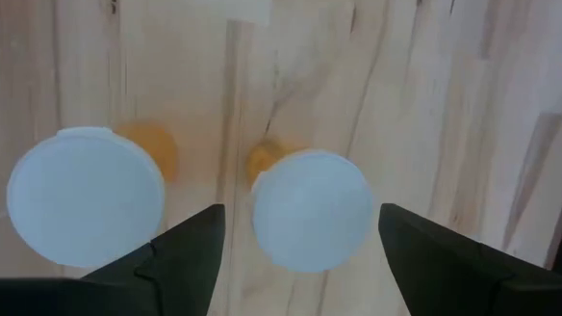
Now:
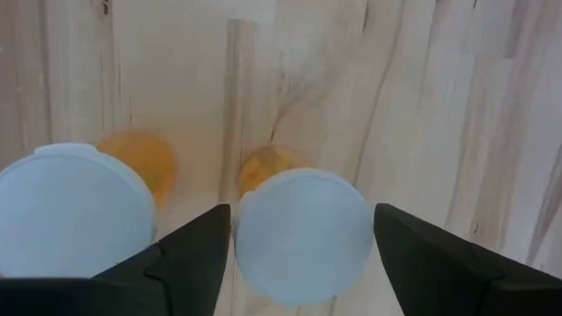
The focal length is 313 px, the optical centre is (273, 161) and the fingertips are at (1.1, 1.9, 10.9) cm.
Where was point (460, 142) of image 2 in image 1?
[440, 136]
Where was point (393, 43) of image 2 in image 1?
[377, 44]
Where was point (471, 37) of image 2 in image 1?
[448, 39]
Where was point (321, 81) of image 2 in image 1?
[312, 79]
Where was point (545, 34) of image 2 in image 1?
[516, 37]
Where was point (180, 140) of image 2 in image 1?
[182, 133]
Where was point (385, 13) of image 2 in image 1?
[370, 16]
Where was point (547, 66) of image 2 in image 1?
[518, 67]
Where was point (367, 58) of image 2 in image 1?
[354, 57]
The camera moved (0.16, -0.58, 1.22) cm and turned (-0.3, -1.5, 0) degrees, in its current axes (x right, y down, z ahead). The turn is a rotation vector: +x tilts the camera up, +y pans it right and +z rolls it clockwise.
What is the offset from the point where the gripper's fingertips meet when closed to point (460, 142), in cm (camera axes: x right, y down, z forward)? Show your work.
Match in image 1: (440, 136)
Lens distortion: small
Corrected for the turn = (440, 136) rotated by (0.3, 1.5, 0) degrees = (451, 134)
Disparity in x = 451 - 460 = -9 px, too small to triangulate
Depth by eye ≈ 17.3 cm
Right of the camera = (x - centre x) · depth / focal length = (460 - 273) · 17.3 / 313 = 10.3 cm
Down from the camera = (y - centre y) · depth / focal length = (142 - 161) · 17.3 / 313 = -1.1 cm
Offset = (right, down, depth) - fingertips = (10.3, -1.1, 17.3) - (1.1, 1.9, 10.9) = (9.2, -3.0, 6.4) cm
Would closing now pinch that exact spot? no
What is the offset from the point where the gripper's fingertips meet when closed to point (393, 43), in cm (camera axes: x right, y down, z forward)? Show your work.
Match in image 1: (377, 44)
Lens distortion: small
Corrected for the turn = (377, 44) rotated by (0.3, 1.5, 0) degrees = (386, 41)
Disparity in x = 386 - 393 = -7 px, too small to triangulate
Depth by eye ≈ 15.5 cm
Right of the camera = (x - centre x) · depth / focal length = (393 - 273) · 15.5 / 313 = 5.9 cm
Down from the camera = (y - centre y) · depth / focal length = (43 - 161) · 15.5 / 313 = -5.8 cm
Offset = (right, down, depth) - fingertips = (5.9, -5.8, 15.5) - (1.1, 1.9, 10.9) = (4.8, -7.7, 4.6) cm
Would closing now pinch that exact spot? no
